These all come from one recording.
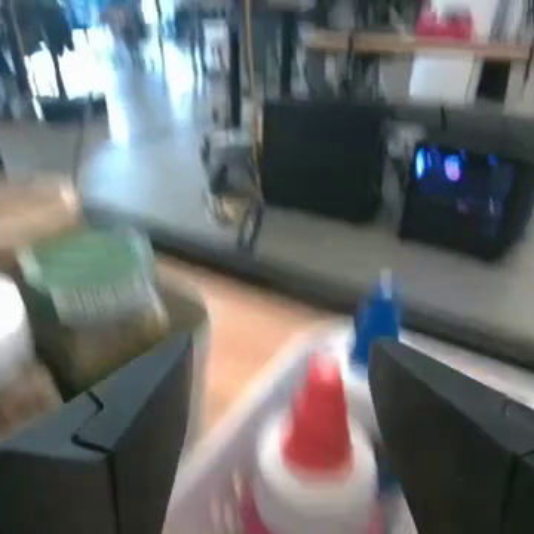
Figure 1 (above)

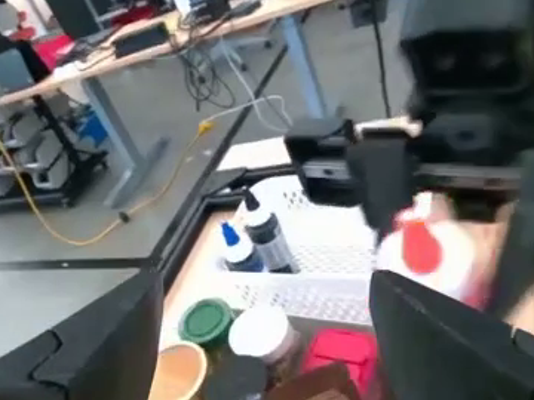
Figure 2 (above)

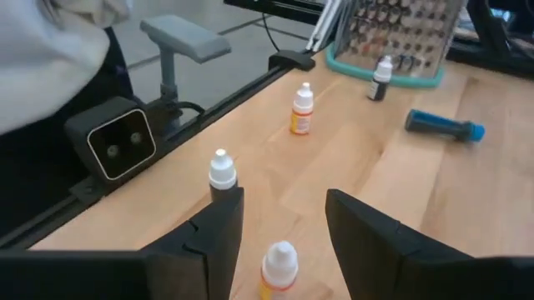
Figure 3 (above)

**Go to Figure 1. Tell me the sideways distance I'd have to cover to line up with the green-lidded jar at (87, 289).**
Left: 60 mm

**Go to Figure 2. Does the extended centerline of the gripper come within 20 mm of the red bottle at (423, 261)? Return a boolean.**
False

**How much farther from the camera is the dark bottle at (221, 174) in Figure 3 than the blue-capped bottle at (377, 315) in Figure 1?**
40 mm

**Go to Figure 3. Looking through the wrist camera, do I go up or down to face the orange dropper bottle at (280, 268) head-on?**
Down

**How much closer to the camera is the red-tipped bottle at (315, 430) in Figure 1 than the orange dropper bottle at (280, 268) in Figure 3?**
21 mm

